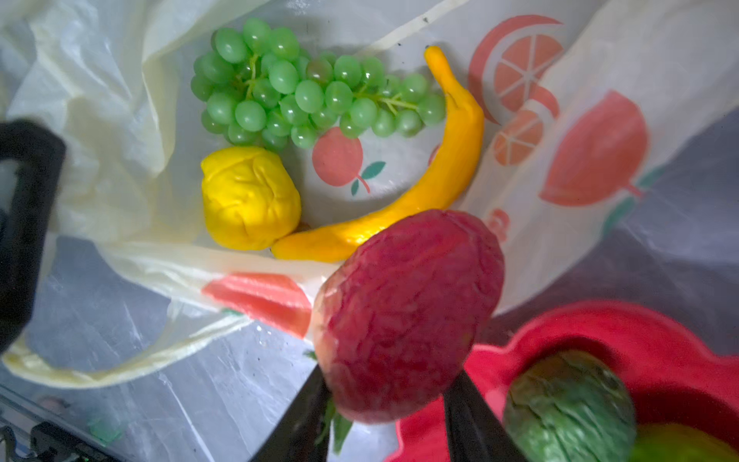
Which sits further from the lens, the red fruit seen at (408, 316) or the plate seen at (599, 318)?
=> I think the plate.
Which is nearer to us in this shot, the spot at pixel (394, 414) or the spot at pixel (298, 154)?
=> The spot at pixel (394, 414) sits closer.
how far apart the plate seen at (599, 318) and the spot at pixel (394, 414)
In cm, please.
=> That's roughly 12.4 centimetres.
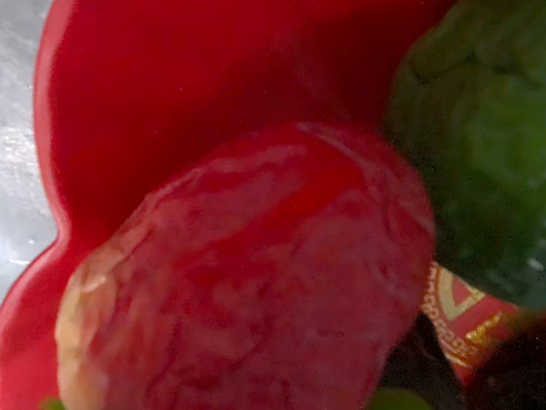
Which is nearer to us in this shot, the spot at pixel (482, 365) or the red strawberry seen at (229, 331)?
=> The red strawberry seen at (229, 331) sits closer.
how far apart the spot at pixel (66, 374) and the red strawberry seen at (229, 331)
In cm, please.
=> That's roughly 2.7 centimetres.
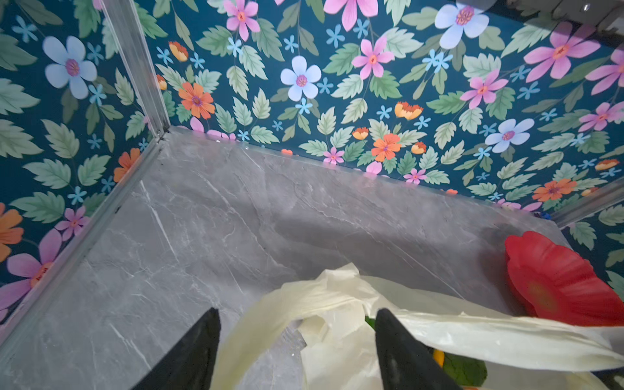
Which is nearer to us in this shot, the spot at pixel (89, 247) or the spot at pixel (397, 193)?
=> The spot at pixel (89, 247) sits closer.
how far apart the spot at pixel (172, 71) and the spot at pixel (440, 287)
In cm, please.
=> That's roughly 73.7 centimetres.
